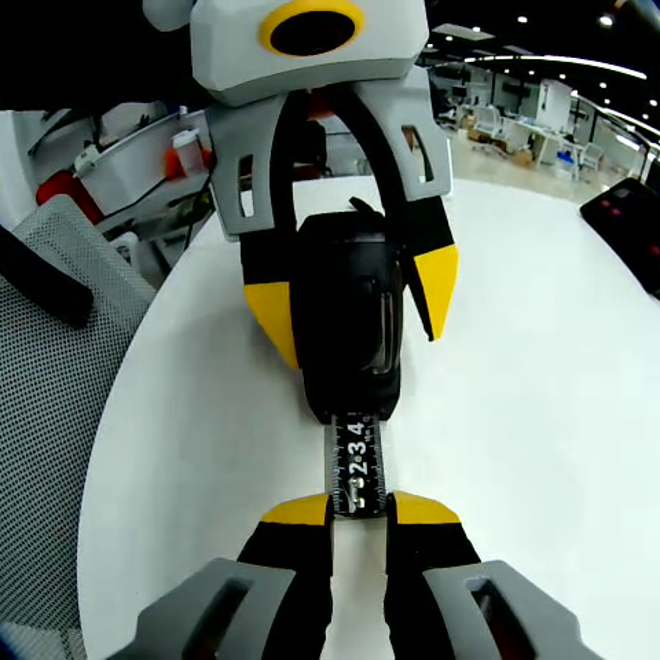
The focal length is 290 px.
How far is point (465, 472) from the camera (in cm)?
13.2
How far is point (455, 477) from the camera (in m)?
0.130
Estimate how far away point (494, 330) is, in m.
0.190
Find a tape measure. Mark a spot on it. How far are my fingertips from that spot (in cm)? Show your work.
Where the fingertips would meet: pixel (371, 482), depth: about 12.5 cm
Tape measure: pixel (359, 473), depth: about 12.0 cm
Forward = object depth - fingertip depth = 12.0 - 12.5 = -0.5 cm
Right of the fingertips: about -0.5 cm
Down from the fingertips: about -0.7 cm
Total distance = sqrt(forward^2 + right^2 + down^2) = sqrt((-0.5)^2 + (-0.5)^2 + (-0.7)^2) = 1.0 cm
